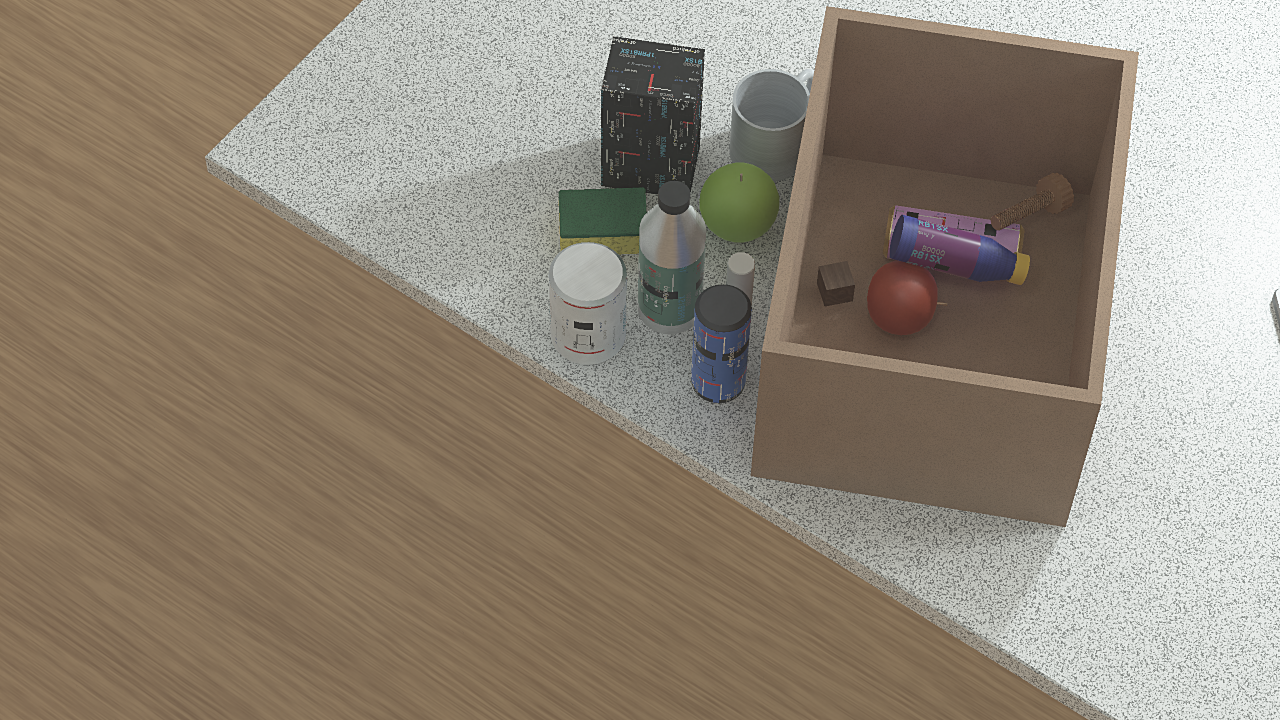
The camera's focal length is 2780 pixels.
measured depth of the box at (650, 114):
271 cm
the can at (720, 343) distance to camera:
259 cm
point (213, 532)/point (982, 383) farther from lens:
point (213, 532)
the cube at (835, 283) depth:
272 cm
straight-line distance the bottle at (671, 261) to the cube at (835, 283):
19 cm
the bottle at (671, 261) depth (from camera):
262 cm
